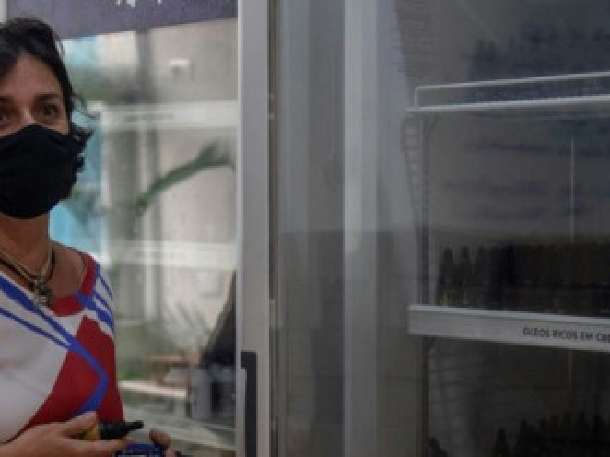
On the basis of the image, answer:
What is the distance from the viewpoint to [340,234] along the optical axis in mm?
2261

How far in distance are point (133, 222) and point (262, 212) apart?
88 centimetres

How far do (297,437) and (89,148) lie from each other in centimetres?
110

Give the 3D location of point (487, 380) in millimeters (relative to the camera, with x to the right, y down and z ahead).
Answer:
(328, 274, 2263)

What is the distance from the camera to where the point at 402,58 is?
2.24 metres

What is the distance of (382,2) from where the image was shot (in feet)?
7.30

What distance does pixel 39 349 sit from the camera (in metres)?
1.92

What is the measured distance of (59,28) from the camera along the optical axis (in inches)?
110

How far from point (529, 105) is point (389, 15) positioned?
1.11 ft

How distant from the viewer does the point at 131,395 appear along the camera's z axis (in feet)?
9.72

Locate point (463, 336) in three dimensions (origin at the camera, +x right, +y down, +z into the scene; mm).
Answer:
(261, 178, 2072)

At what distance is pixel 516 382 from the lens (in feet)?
7.37

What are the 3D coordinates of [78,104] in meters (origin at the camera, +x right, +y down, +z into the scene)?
(-0.49, -0.27, 2.71)

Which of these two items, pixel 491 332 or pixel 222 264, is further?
pixel 222 264

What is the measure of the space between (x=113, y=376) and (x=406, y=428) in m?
0.56

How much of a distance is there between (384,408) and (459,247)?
1.06ft

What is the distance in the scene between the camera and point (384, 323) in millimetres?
2266

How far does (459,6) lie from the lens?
217cm

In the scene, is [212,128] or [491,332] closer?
[491,332]

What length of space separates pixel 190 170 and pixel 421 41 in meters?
0.80

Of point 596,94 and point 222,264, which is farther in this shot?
point 222,264
